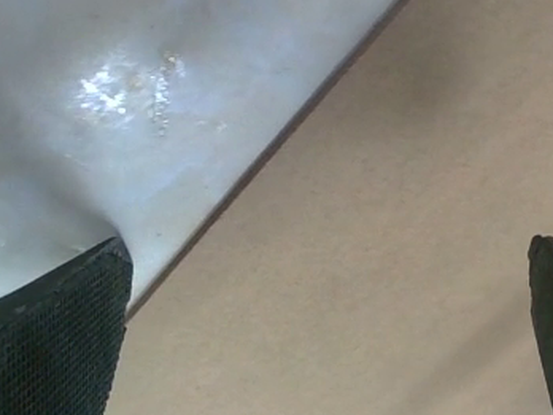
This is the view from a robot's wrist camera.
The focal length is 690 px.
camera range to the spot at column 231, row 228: 6.3 in
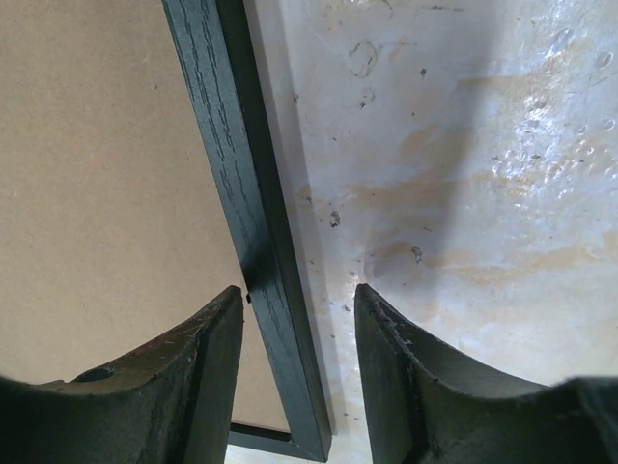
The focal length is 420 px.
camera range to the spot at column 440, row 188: 4.9 in
